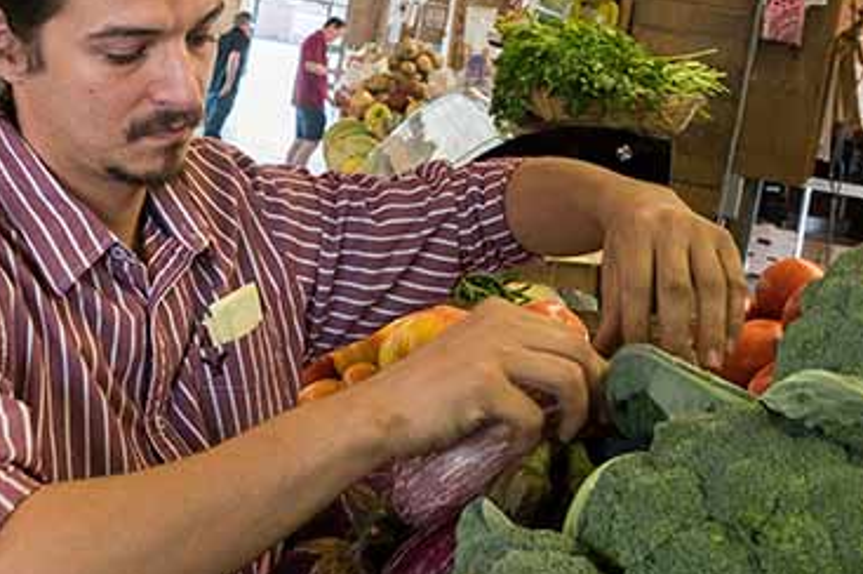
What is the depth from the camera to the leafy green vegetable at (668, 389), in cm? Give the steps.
Edge pixels: (620, 349), (746, 406)
Real span parallel to the image plane ≈ 11.3 cm
Span in pixels = sqrt((746 - 620)^2 + (406 - 349)^2) = 138 px
Focal length ≈ 1330 px
Distance from the camera = focal length * real span / span in pixels = 1330 * 11.3 / 138 = 108.9 cm
